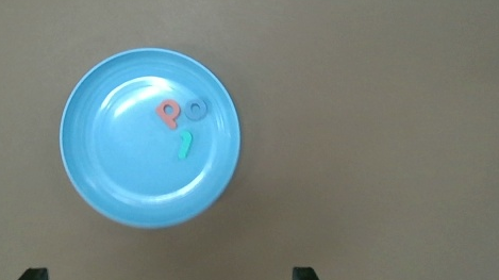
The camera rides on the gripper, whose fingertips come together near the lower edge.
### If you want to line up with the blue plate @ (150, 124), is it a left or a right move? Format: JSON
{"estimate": "left"}

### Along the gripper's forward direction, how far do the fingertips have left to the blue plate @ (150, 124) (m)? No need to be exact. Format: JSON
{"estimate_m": 0.31}

